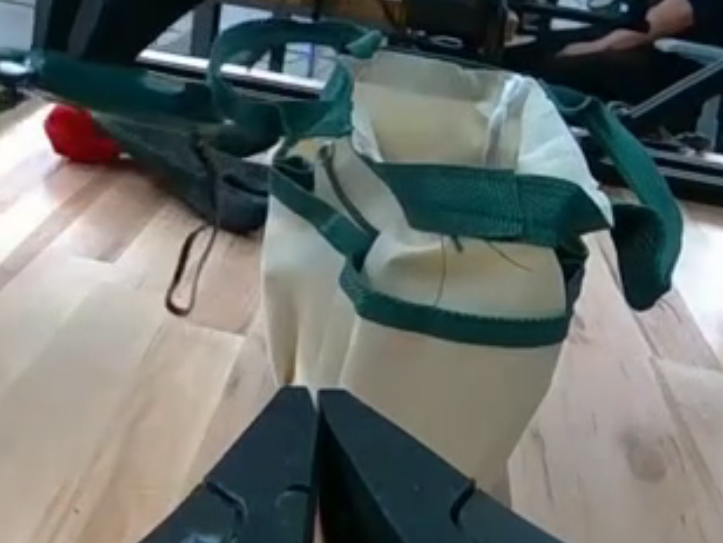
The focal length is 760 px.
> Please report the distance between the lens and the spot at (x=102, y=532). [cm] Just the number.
26
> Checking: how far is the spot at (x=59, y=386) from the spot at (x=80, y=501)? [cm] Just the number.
7
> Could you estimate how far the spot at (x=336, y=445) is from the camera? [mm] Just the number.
87
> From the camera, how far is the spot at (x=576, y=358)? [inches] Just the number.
18
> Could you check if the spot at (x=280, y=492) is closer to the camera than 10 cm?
Yes
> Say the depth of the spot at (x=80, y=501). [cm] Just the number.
27
